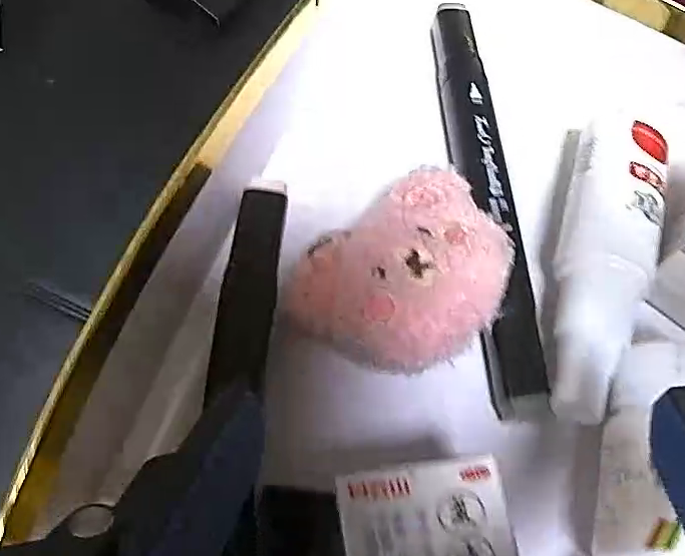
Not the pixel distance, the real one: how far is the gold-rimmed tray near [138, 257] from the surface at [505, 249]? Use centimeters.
9.1

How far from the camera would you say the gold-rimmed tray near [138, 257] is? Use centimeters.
13.3

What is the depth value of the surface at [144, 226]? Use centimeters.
13.3

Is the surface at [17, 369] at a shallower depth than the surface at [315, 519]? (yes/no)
no

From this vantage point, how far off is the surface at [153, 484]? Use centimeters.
8.7

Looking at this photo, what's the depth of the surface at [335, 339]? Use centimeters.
15.0

